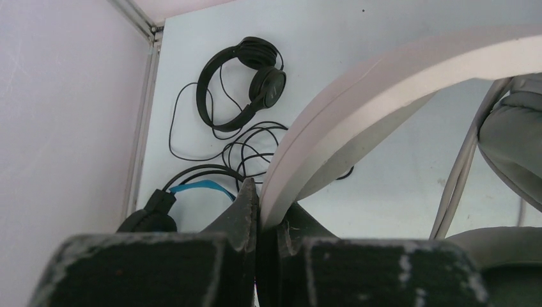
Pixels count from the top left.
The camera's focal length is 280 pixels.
Question: At what distance from the camera does the spot at pixel x=98, y=23 appear?
Answer: 0.542 m

Question: Estimate depth: the spot at pixel x=528, y=35.
Answer: 0.072 m

Question: Quick one: depth of the spot at pixel x=399, y=94?
Answer: 0.076 m

Question: What depth does the camera see the spot at pixel x=207, y=197 at?
Answer: 0.462 m

Question: Could you estimate how far the spot at pixel x=89, y=26 is from the camera?
Answer: 0.522 m

